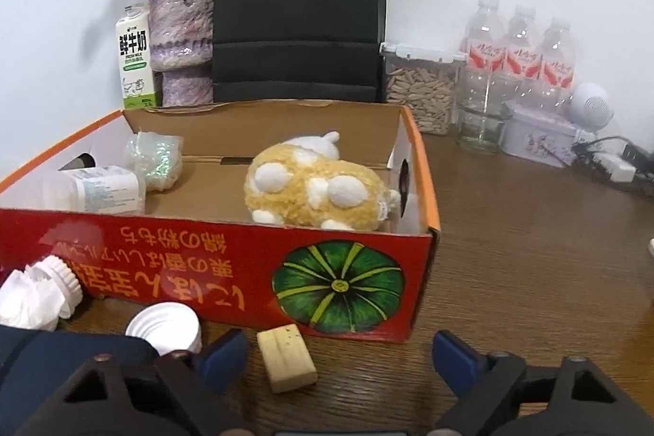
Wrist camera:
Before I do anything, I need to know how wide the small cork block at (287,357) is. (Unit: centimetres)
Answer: 2.2 centimetres
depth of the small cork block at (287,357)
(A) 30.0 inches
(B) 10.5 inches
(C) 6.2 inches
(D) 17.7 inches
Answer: C
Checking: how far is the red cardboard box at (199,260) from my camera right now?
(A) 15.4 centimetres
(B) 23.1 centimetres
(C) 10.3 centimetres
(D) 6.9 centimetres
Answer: A
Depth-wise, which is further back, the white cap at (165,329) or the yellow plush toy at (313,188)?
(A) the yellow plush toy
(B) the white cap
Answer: A
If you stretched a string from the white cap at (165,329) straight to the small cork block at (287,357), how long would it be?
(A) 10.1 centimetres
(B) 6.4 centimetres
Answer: B
